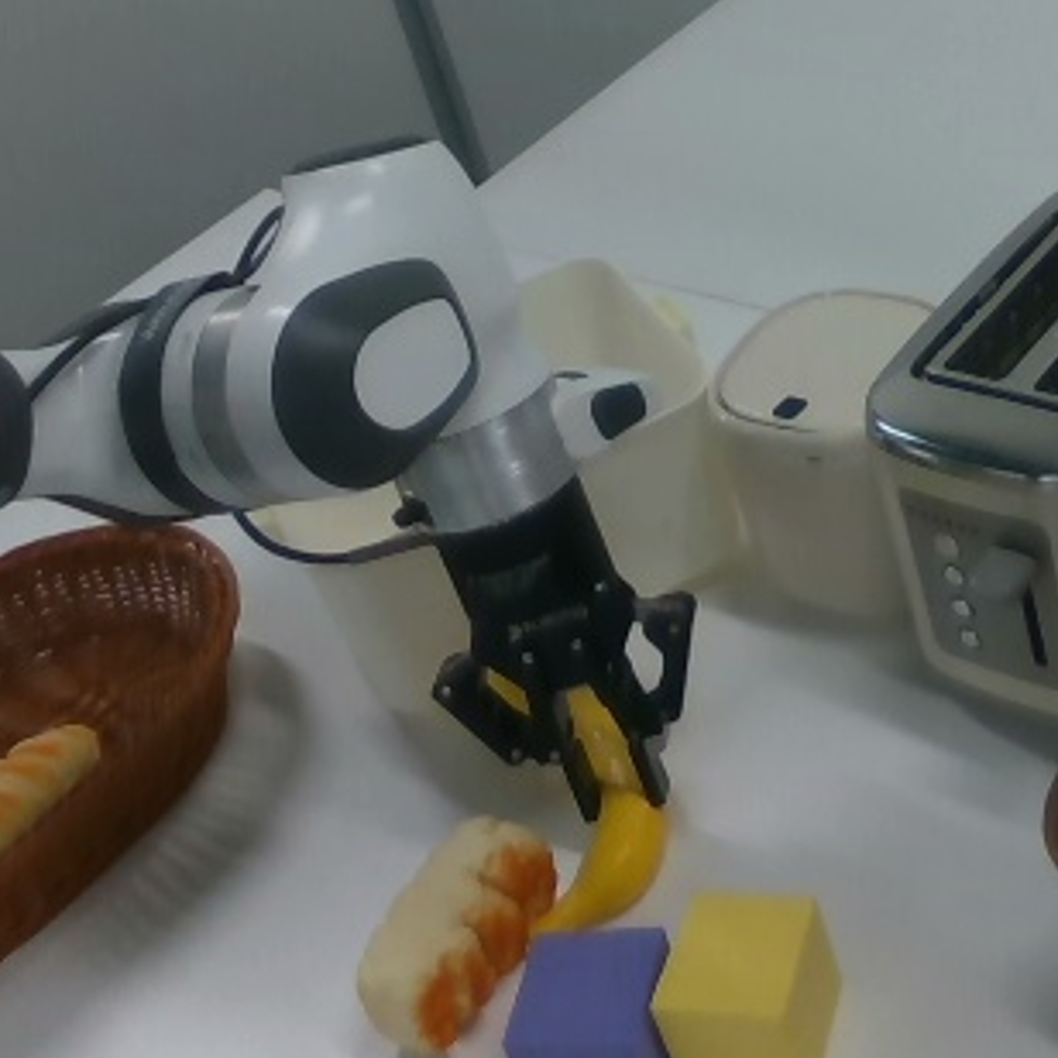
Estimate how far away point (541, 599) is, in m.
0.969
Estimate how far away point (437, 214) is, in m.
0.918
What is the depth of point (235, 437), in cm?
84.8
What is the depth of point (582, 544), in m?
0.981
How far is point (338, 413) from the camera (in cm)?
84.3
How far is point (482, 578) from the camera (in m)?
0.967
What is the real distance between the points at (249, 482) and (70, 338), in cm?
11.4
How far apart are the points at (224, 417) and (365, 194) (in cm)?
11.6
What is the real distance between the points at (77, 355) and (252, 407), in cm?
10.3
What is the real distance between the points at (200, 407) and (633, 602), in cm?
24.9
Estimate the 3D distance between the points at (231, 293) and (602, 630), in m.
0.248
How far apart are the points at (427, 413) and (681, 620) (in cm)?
19.0
